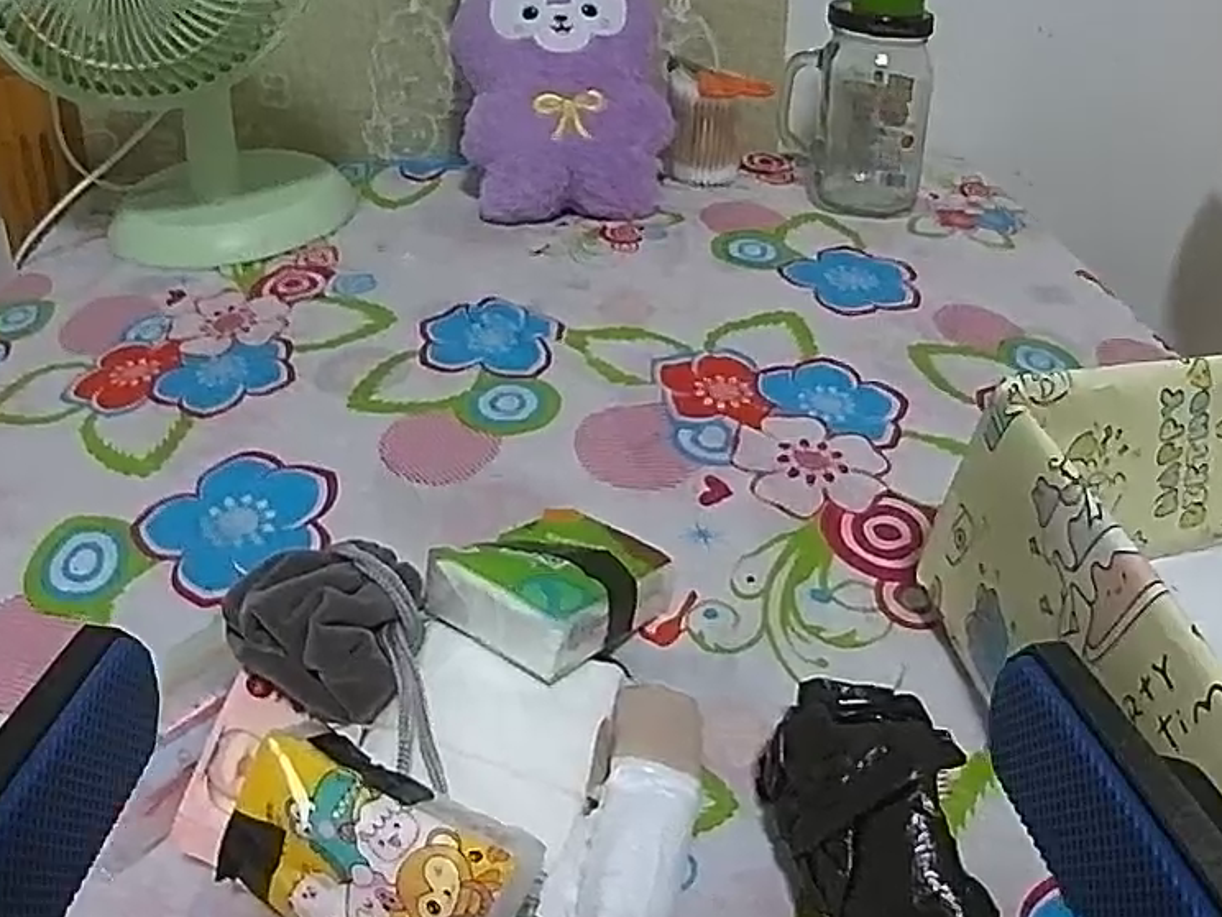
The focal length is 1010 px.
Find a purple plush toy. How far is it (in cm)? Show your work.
Position in the image: (562, 71)
Edge pixels: (462, 82), (665, 64)
Size in pixels = sqrt((665 - 462)**2 + (82 - 64)**2) = 204 px
True size ~ 13.7 cm
Depth = focal length * true size / size in pixels = 1010 * 13.7 / 204 = 67.8 cm
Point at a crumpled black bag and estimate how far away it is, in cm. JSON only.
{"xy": [874, 819], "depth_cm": 23.4}
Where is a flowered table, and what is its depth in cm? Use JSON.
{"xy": [562, 350], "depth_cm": 51.1}
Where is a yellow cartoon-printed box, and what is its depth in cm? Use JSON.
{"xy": [1211, 580], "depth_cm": 33.0}
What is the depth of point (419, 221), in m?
0.658
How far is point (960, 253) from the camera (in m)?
0.618
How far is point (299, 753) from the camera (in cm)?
22.9
